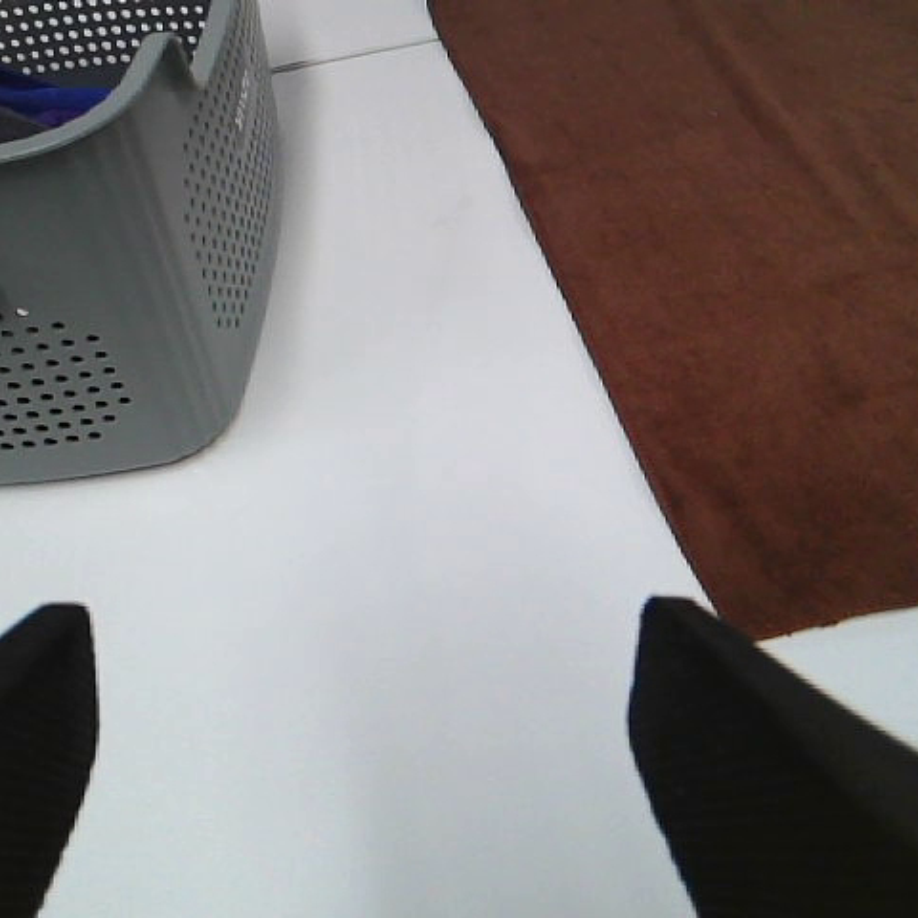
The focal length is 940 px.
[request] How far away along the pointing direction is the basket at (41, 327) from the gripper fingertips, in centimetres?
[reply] 21.5 cm.
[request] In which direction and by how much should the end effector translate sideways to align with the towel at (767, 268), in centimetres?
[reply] Right: 17.8 cm.
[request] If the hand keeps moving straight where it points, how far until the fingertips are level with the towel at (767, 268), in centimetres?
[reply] 29.8 cm.
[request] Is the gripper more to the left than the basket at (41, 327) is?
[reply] No.
